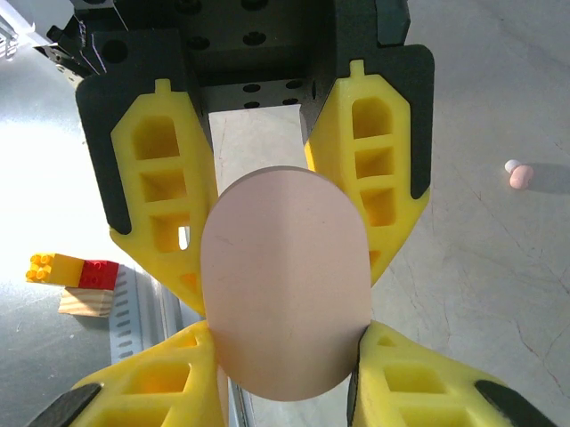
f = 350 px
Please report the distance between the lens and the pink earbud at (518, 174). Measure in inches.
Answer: 11.6 in.
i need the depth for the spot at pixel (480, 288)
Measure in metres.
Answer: 0.289 m.
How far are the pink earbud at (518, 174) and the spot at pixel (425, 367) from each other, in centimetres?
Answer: 29.3 cm.
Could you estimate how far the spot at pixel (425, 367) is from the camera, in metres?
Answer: 0.068 m.
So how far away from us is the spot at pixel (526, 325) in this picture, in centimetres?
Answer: 27.1 cm.
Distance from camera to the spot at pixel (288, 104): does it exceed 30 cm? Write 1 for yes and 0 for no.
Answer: 0
